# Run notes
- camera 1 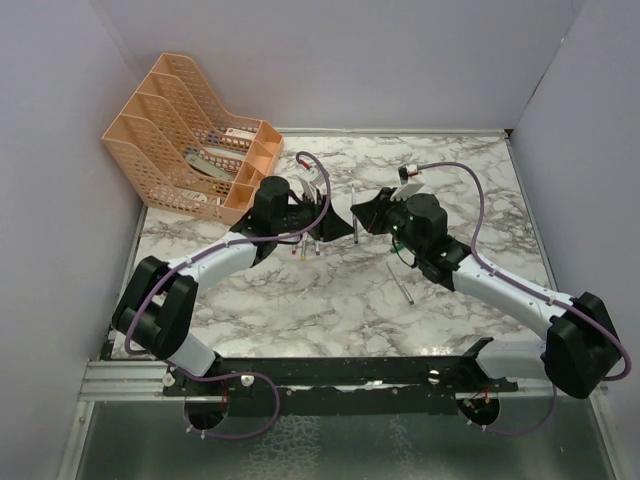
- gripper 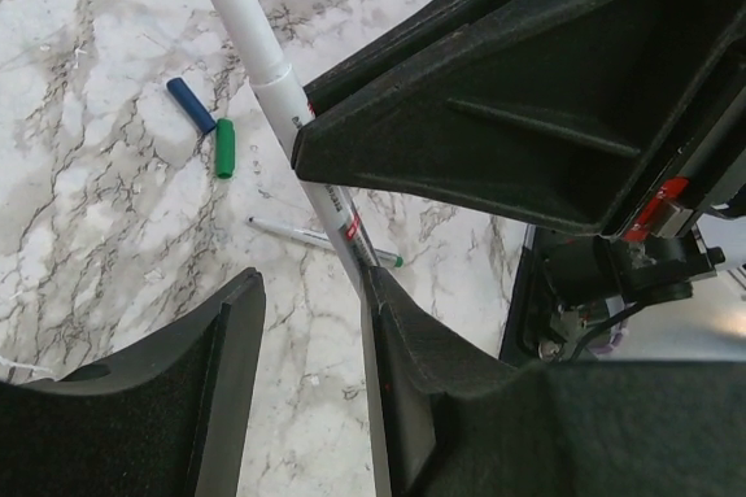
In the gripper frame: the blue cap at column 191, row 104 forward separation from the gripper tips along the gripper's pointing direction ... 0.20 m
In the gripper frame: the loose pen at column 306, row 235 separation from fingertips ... 0.21 m
